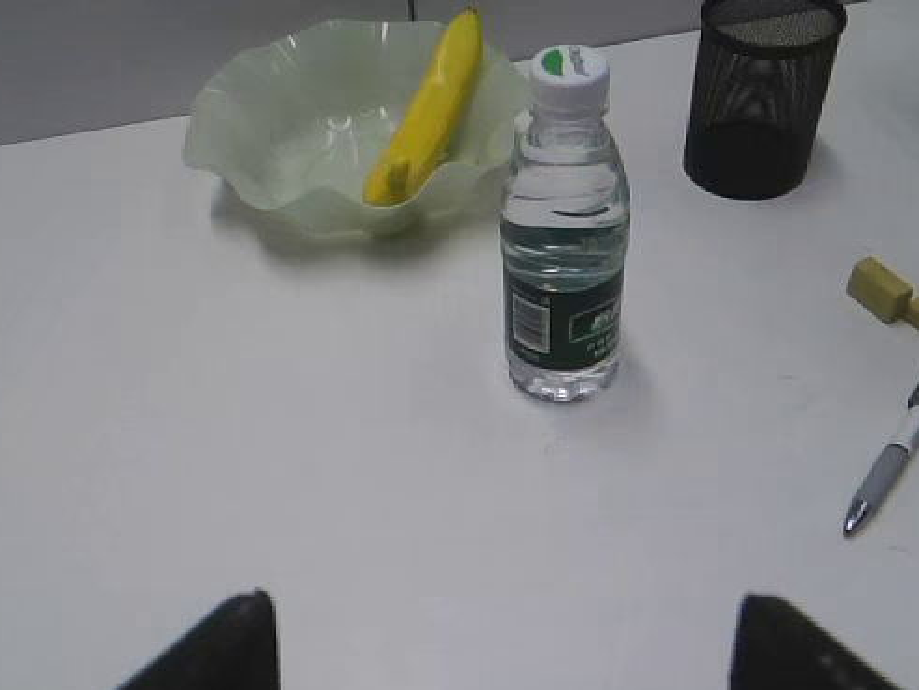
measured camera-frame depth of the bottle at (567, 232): 15.4 inches.
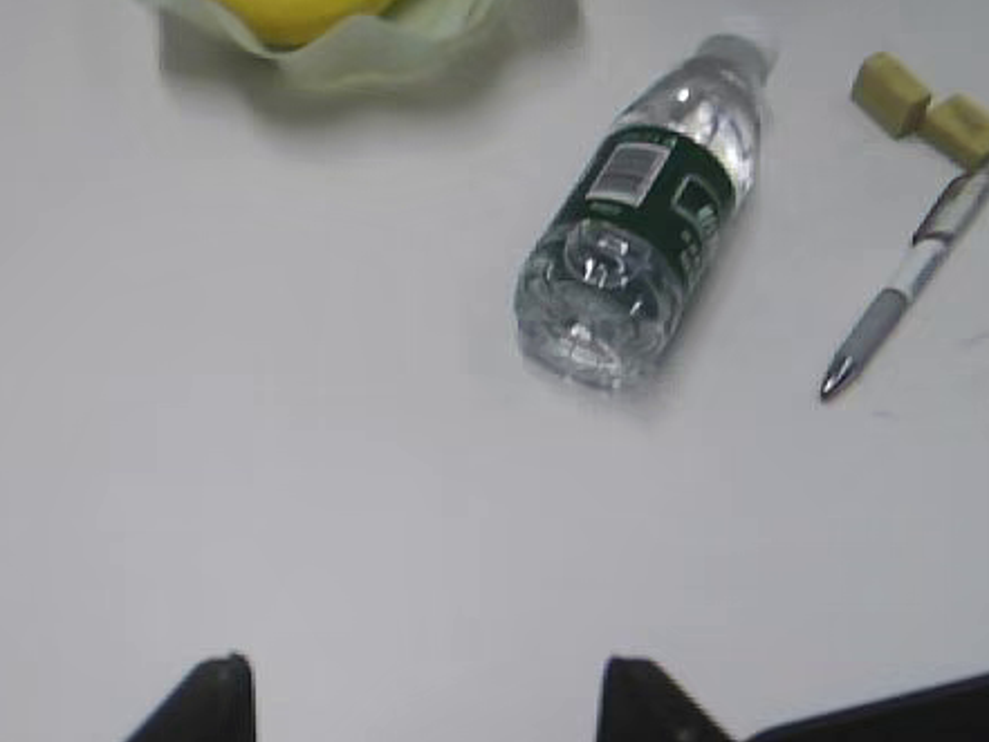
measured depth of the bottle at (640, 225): 14.9 inches.
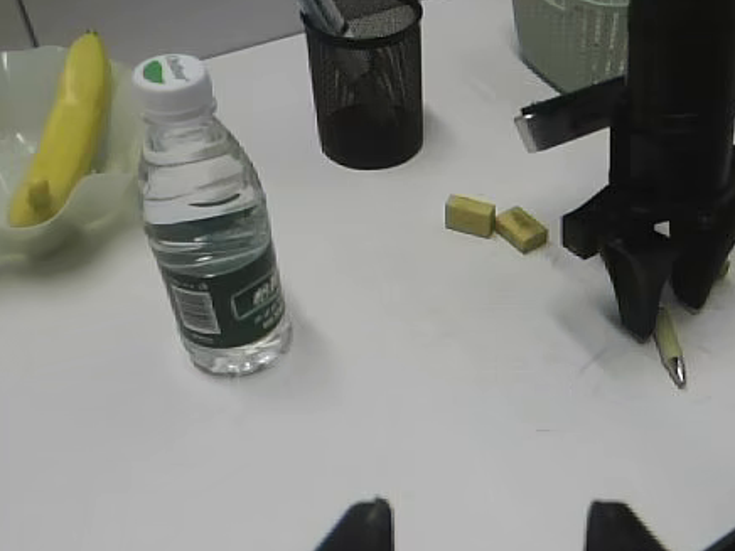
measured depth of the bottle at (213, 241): 15.5 inches.
